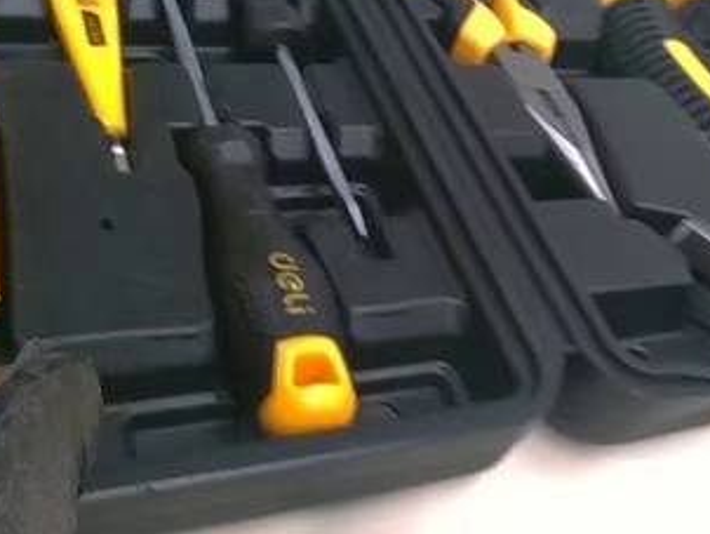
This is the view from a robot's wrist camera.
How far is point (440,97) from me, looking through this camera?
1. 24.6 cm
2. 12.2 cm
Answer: 1
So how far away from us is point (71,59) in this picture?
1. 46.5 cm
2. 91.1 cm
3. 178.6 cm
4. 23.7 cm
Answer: 4
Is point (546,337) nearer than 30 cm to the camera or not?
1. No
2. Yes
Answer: 2
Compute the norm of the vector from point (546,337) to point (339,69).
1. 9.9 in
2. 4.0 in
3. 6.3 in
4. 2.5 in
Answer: 2
